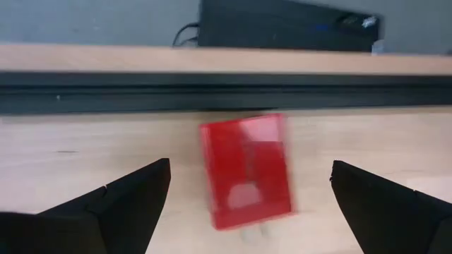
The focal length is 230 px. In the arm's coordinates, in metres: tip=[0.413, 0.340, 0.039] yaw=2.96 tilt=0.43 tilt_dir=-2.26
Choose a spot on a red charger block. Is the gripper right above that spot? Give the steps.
Red charger block: at (242, 141)
Where the gripper would land: (242, 166)
Offset right in the image ≈ 0.000 m
Offset up in the image ≈ 0.013 m
Image right, in the arm's axes = (cos(yaw), sin(yaw)) = (cos(2.96), sin(2.96)) = (-0.984, 0.181)
Image up, in the arm's axes = (-sin(yaw), cos(yaw)) = (-0.181, -0.984)
Move = offset right × image right + offset up × image up = 0.000 × (-0.984, 0.181) + 0.013 × (-0.181, -0.984) = (-0.002, -0.013) m
Target = tip + move = (0.413, 0.340) + (-0.002, -0.013) = (0.411, 0.327) m
Distance to move = √((-0.002)² + (-0.013)²) = 0.013 m
Lined up (within 0.02 m)? 0.013 < 0.02, so yes
